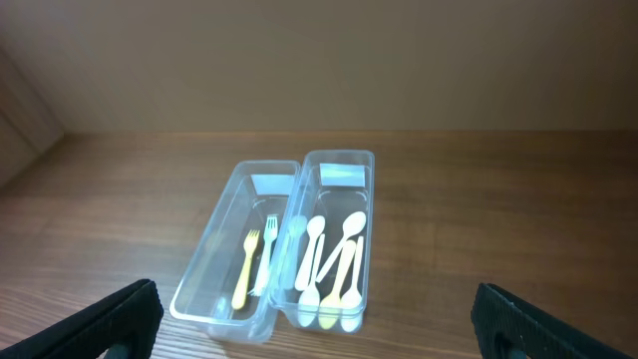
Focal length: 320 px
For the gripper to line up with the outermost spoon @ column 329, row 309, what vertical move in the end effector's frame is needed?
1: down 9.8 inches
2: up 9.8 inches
1: down 9.8 inches
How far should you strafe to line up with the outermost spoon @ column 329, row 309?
right 0.6 inches
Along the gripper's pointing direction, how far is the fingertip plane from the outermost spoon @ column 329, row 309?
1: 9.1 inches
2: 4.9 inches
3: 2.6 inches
1: 9.1 inches
